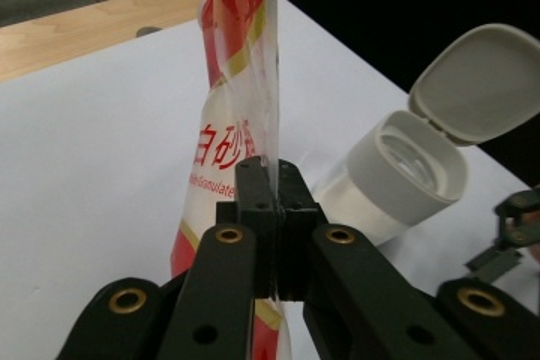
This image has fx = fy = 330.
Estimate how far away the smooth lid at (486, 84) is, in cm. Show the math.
Actual span ~ 7.5 cm
Edges: (447, 49), (524, 120)
Apparent span = sqrt((524 - 447)**2 + (120 - 49)**2) = 105 px
Distance = focal length * actual span / apparent span = 330 * 7.5 / 105 = 23.6 cm
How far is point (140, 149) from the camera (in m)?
0.281
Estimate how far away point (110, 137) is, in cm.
27.6
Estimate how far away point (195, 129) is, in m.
0.315
